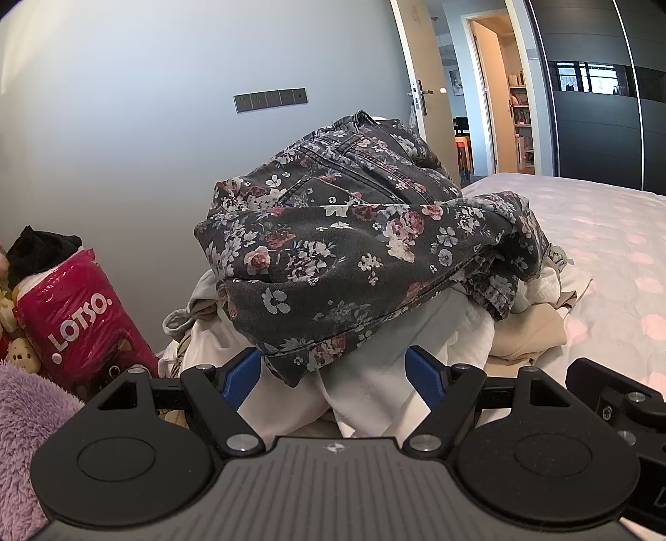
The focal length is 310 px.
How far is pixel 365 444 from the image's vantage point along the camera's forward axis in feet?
0.197

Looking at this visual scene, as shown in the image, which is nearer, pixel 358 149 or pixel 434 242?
pixel 434 242

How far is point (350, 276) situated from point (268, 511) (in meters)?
0.134

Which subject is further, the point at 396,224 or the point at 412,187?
the point at 412,187

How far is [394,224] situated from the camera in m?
0.201

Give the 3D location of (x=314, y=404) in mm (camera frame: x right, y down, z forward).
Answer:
(-11, 80, 193)

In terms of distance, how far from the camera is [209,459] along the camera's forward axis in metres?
0.052

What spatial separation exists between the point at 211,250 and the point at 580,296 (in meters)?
0.411

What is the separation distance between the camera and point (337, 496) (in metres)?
0.045

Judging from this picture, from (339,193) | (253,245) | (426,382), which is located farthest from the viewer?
(339,193)

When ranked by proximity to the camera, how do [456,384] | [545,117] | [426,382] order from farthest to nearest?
1. [545,117]
2. [426,382]
3. [456,384]

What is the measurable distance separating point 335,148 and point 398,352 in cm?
17.8

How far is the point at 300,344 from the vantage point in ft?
0.579

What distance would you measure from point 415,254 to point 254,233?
0.098m

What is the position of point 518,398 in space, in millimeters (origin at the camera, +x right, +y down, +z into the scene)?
(52, 32, 71)

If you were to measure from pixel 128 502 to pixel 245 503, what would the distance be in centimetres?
2.2

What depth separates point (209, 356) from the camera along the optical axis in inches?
8.38

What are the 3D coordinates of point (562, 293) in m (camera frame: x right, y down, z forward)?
(0.287, 0.015, 0.310)

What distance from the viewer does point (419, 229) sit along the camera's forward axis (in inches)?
7.84

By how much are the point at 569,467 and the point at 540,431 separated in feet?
0.046

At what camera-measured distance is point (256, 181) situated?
9.93 inches

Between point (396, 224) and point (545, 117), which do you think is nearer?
point (396, 224)

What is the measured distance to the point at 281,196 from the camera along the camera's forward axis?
0.243 metres
